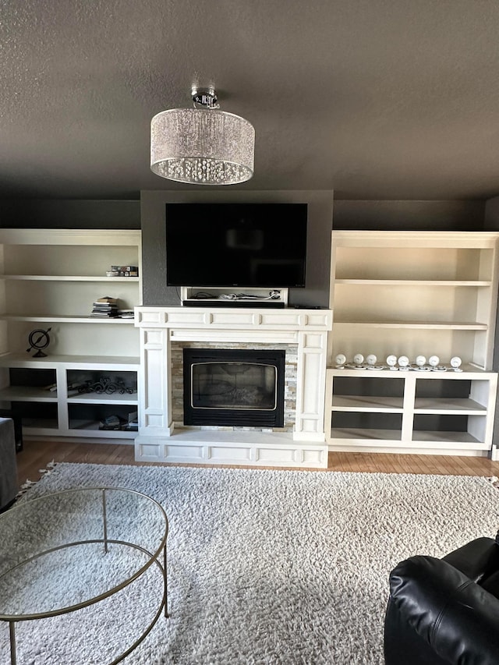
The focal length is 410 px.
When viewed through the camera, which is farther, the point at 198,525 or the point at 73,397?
the point at 73,397

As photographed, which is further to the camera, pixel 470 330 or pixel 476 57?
pixel 470 330

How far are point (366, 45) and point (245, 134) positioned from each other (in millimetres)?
525

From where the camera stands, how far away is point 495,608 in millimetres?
1164

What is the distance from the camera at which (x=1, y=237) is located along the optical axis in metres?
4.06

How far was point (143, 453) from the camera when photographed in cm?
377

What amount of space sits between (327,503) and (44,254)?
12.2 feet

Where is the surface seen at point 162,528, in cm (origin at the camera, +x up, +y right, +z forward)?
(-106, -47, 223)

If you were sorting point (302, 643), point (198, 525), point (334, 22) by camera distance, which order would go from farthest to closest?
point (198, 525) > point (302, 643) > point (334, 22)

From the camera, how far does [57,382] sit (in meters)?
4.13

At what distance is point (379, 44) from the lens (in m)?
1.38

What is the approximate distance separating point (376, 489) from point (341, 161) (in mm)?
2479

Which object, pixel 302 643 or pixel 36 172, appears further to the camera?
pixel 36 172

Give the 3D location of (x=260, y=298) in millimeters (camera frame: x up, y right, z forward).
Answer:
(320, 98, 3859)

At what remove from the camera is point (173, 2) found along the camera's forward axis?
1.18 meters

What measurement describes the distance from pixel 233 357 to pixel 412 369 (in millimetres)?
1717

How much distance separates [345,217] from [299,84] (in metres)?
2.60

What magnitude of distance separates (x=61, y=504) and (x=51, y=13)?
2637mm

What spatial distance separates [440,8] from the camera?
3.90 ft

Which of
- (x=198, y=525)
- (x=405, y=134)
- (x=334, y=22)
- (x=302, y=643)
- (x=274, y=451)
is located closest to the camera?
(x=334, y=22)

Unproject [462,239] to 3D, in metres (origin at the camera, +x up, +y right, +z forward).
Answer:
(0.85, 1.95, 3.79)

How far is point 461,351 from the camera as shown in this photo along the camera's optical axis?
14.0ft

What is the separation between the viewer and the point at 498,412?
3.89 m
